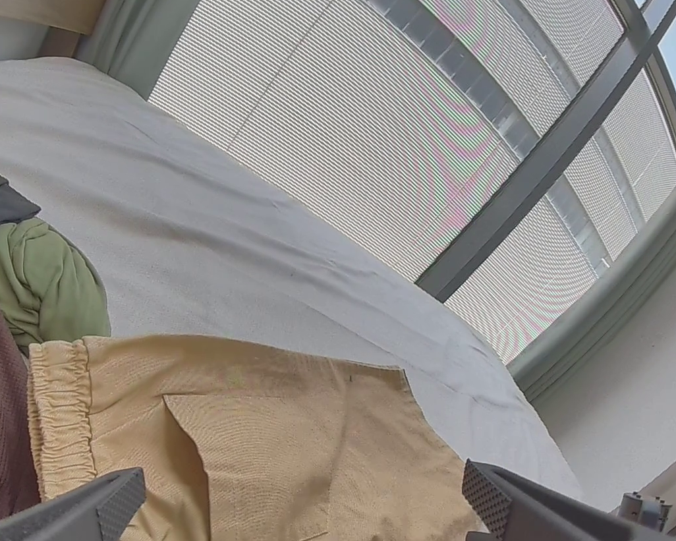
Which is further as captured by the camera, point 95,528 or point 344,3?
point 344,3

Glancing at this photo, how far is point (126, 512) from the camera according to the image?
6.5 cm

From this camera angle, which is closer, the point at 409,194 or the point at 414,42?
the point at 414,42

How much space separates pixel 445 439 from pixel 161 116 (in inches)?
40.83

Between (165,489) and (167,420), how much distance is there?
0.048 metres

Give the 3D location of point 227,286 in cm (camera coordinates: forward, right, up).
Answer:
(41.4, -13.8, -2.0)

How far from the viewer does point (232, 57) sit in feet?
3.240

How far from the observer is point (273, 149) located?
3.836ft

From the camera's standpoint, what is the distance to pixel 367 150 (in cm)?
125.0

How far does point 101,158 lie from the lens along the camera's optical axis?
434 millimetres

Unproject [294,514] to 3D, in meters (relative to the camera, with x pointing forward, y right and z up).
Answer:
(0.192, -0.026, -0.161)

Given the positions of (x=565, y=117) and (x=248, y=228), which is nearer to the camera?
(x=248, y=228)

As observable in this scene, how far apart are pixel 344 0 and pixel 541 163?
993 mm

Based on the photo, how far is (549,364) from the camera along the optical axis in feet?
5.543

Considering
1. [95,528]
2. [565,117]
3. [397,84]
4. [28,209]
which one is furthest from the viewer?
[565,117]

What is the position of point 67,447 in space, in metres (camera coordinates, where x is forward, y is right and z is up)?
(0.122, -0.131, -0.085)

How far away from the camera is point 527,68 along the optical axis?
1.205m

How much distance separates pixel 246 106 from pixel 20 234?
1.036 metres

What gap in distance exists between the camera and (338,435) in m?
0.304

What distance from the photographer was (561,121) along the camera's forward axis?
4.341 ft

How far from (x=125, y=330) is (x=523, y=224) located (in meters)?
1.558

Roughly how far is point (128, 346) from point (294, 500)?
0.485 feet

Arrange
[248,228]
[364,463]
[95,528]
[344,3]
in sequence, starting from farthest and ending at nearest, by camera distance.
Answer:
[344,3]
[248,228]
[364,463]
[95,528]
